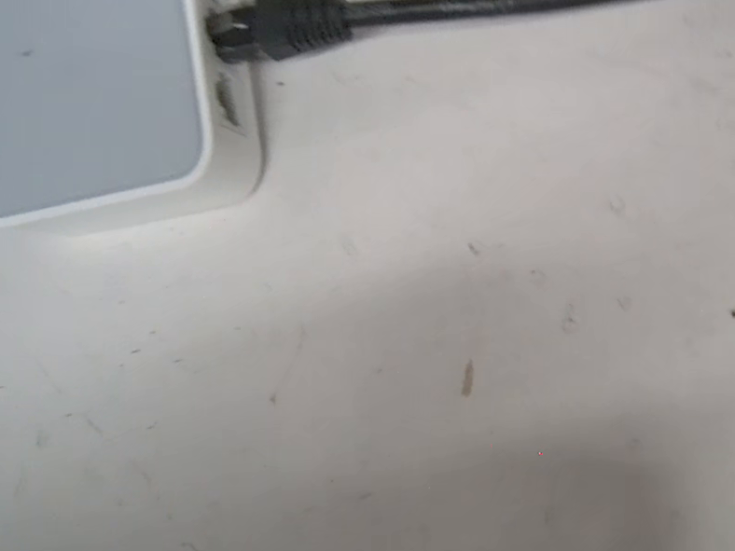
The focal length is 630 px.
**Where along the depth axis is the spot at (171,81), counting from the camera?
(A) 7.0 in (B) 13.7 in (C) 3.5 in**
(A) 7.0 in

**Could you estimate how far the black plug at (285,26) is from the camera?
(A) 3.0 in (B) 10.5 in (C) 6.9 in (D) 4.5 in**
(C) 6.9 in

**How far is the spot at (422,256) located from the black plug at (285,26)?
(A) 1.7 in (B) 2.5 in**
(B) 2.5 in

